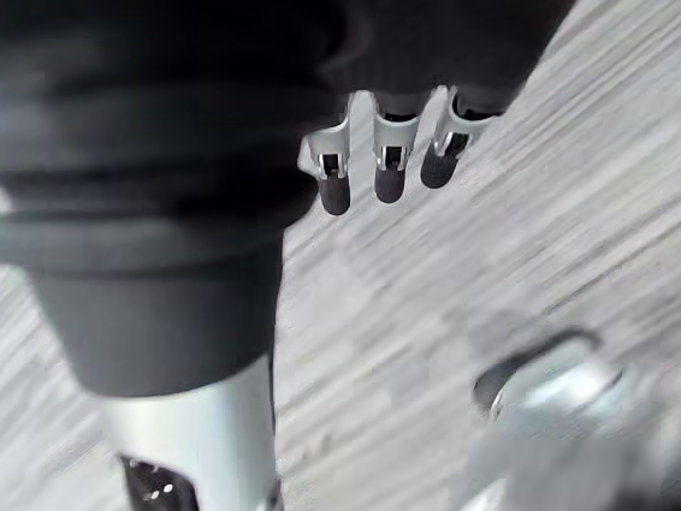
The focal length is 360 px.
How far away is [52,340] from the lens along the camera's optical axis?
0.68m

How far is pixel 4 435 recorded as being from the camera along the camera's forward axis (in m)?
0.69

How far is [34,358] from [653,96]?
3.544 feet

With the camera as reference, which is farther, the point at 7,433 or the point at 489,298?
the point at 7,433

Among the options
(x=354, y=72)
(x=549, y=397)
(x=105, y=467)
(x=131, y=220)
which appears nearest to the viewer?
(x=131, y=220)

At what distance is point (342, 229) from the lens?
21.89 inches

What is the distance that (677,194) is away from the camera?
44.3 cm

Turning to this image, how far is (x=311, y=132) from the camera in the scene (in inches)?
2.74

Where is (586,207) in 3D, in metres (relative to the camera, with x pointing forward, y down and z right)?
(0.467, -0.061, 0.313)

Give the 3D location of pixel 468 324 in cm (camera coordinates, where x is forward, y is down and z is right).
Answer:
(48.1, 9.2, 17.2)

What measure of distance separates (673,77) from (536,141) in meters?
0.18

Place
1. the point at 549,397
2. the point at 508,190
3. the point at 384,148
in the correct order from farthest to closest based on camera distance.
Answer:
1. the point at 508,190
2. the point at 549,397
3. the point at 384,148

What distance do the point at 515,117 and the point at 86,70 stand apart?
1.854ft

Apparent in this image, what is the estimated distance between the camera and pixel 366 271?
534 millimetres

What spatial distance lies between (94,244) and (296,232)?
528mm

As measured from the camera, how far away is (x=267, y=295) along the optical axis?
6.9 centimetres

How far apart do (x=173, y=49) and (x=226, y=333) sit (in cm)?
4.0

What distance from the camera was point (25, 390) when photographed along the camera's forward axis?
690 millimetres

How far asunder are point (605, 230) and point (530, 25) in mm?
483

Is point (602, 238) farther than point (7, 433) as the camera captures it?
No

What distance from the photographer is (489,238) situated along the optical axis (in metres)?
0.49

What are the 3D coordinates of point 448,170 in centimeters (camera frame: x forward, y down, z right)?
(18.0, -4.1, 5.3)

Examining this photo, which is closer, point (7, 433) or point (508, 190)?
point (508, 190)
